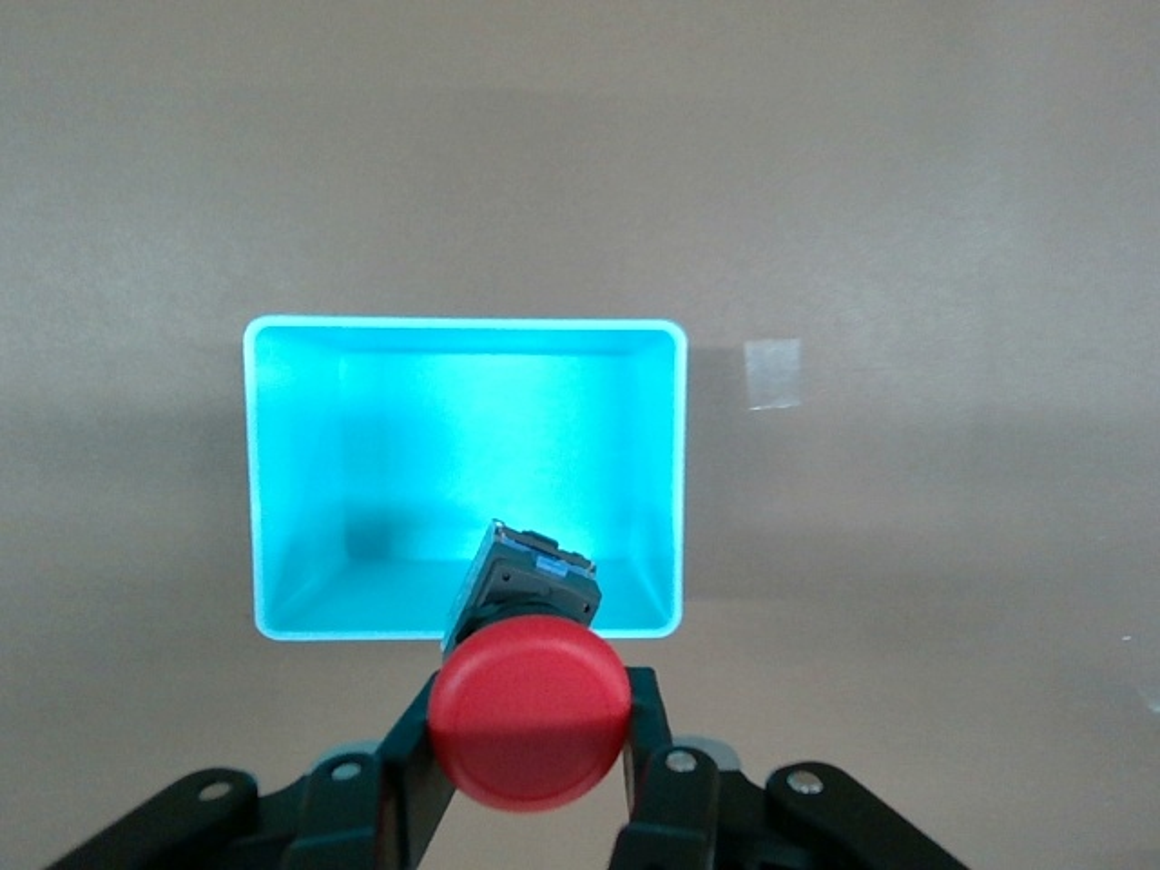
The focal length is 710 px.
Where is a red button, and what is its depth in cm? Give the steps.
Pixel: (530, 705)
Edge pixels: (428, 713), (628, 713)
Size in the image = 628 - 428 = 200 px
Real size: about 3.8 cm
Depth = focal length * real size / size in the image = 710 * 3.8 / 200 = 13.5 cm
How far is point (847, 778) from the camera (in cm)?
11.1
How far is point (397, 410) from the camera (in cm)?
30.0
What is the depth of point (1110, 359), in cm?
30.9
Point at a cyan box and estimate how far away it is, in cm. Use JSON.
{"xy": [405, 434], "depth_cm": 30.2}
